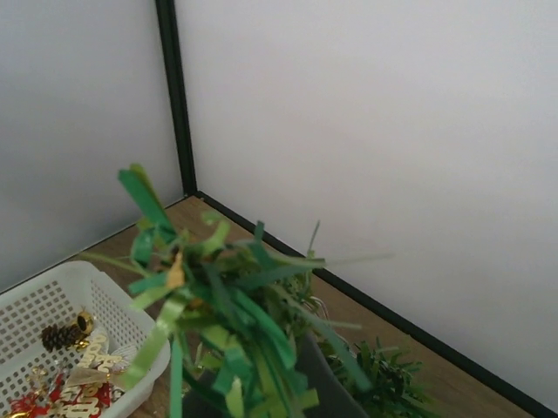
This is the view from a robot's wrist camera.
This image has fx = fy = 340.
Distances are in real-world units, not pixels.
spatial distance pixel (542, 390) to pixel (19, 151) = 94.6 centimeters
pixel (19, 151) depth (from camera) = 60.2 centimeters
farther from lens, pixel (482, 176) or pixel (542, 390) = pixel (542, 390)
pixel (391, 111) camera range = 47.1 centimeters
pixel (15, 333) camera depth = 50.7 centimeters
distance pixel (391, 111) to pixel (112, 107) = 55.1 centimeters
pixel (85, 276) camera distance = 54.2 centimeters
